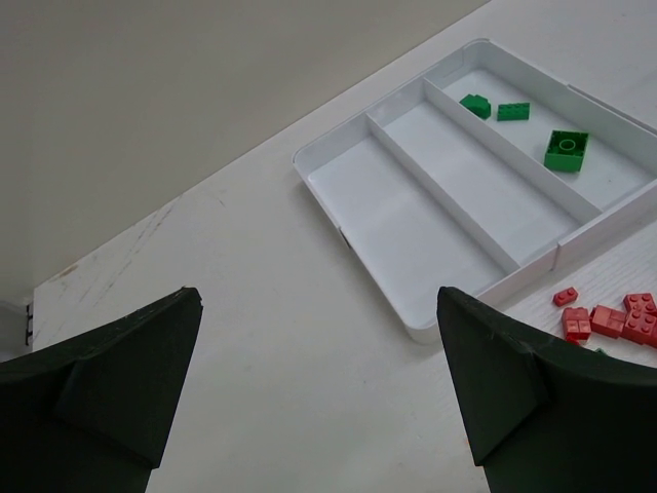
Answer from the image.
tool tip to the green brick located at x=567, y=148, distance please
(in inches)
13.6 inches

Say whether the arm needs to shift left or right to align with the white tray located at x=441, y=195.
right

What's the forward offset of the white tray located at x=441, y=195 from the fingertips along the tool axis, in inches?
8.3 inches

